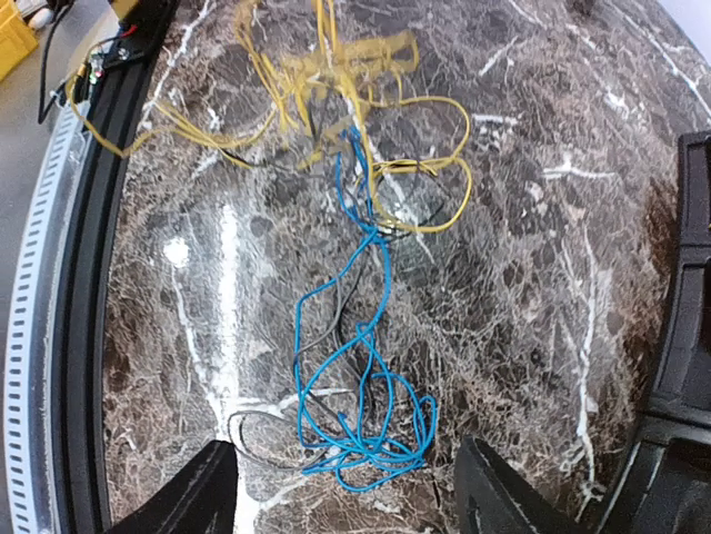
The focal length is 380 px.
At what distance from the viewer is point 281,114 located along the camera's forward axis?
294 mm

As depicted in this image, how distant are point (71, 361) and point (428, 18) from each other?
45.1cm

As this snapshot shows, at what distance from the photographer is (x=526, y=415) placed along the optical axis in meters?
0.205

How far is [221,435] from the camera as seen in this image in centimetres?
21.6

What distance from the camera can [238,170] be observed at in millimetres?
278

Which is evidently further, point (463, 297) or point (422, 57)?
point (422, 57)

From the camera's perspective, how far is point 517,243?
0.792 ft

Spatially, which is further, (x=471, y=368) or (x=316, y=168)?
(x=316, y=168)

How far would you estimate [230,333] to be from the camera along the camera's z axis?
0.238 m

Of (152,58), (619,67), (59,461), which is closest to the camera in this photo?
(59,461)

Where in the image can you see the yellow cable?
[356,111]

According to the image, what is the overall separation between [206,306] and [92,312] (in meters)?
0.103

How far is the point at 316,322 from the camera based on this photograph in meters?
0.236

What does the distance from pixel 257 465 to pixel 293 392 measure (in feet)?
0.173

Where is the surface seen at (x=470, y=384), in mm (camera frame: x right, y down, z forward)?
(76, 70, 215)

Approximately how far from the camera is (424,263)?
0.243 meters

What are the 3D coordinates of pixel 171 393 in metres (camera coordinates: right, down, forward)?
(-0.116, 0.083, 0.227)
